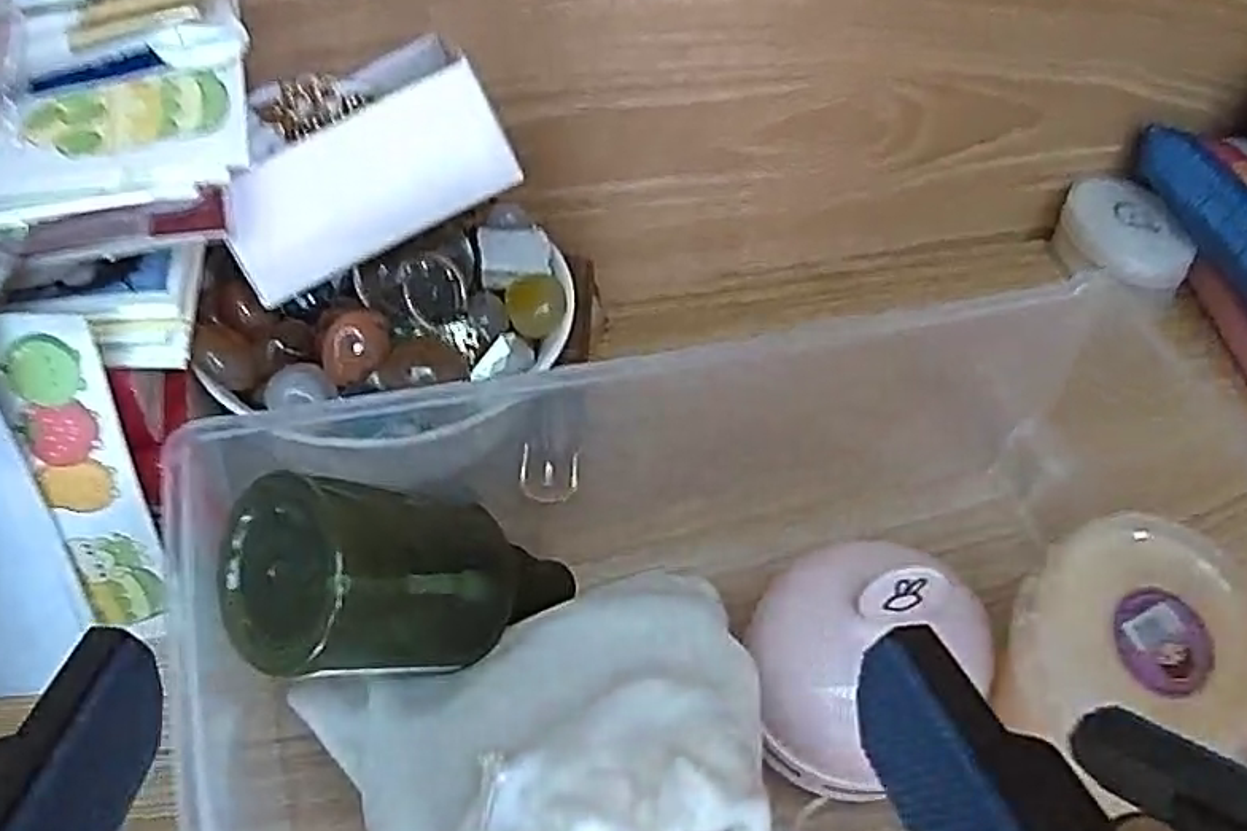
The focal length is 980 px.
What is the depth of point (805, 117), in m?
0.326
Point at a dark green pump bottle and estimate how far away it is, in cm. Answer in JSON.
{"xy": [331, 570], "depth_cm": 17.5}
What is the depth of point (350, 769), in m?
0.207
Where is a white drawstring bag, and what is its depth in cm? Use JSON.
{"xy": [570, 801], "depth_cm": 15.3}
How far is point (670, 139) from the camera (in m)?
0.321
